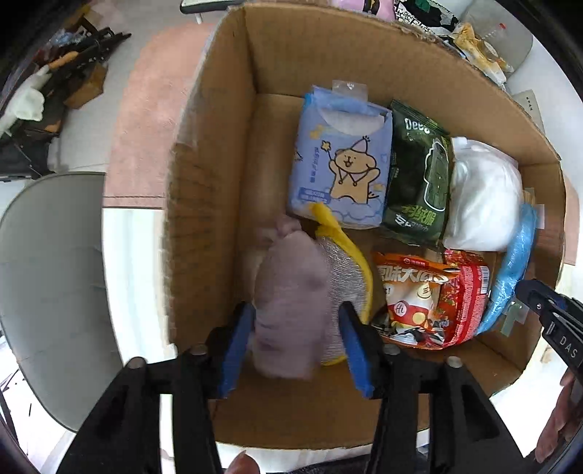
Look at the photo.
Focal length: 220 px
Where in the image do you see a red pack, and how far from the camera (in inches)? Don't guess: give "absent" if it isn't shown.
<466, 288>, 6.3 in

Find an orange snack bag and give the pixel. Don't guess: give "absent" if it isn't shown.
<411, 292>

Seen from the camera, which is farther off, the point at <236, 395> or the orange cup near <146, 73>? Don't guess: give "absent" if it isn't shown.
absent

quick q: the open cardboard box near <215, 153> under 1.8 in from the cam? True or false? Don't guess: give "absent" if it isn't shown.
false

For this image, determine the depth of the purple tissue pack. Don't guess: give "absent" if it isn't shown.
5.5 in

